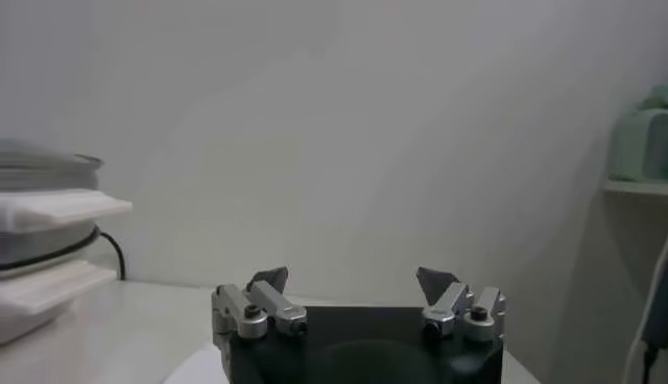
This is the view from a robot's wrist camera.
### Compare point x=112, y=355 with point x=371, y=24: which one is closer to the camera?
Point x=112, y=355

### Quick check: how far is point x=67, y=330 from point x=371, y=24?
56.6 centimeters

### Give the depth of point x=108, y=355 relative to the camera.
38.5 centimeters

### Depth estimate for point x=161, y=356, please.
39.6 centimeters

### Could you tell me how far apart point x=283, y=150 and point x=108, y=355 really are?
36.7 centimeters

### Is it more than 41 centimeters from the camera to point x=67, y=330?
No

